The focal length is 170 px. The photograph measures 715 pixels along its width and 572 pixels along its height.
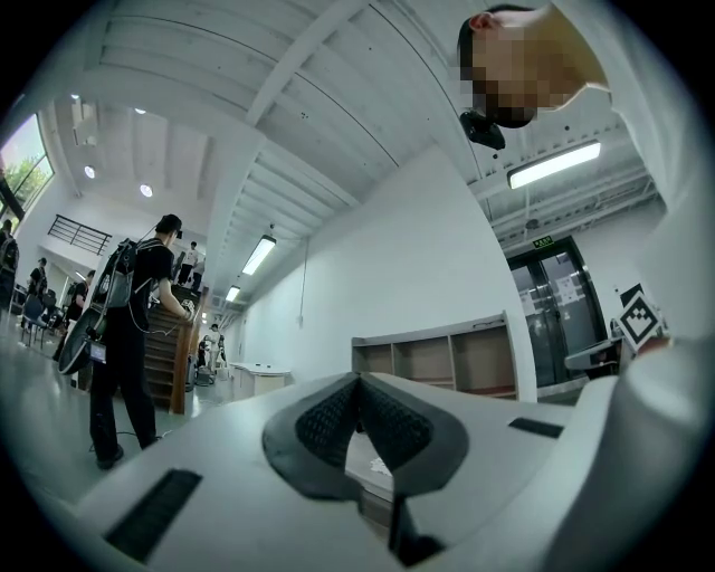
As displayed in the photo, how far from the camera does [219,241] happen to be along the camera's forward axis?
2.27m

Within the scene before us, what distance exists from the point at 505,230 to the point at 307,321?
3.19 m

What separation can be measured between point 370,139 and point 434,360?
1865mm

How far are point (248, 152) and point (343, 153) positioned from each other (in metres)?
0.90

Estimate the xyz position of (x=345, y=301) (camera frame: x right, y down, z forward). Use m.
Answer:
(-0.098, 0.136, 1.526)

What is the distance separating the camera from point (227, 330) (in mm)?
4496

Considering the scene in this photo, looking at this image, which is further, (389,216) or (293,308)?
(293,308)

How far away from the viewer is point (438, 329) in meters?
0.82

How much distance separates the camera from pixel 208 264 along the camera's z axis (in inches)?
109.74

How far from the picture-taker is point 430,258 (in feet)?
3.38

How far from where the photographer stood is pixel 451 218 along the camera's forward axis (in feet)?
3.22

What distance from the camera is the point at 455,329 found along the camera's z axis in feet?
2.40

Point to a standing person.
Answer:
(134, 335)

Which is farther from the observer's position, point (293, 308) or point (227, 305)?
point (227, 305)

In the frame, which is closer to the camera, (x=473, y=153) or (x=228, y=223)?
(x=473, y=153)

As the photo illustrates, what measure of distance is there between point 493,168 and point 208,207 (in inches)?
160.13

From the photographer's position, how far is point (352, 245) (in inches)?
66.34

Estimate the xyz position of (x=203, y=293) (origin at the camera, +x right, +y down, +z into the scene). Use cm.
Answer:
(-414.4, 19.0, 365.5)
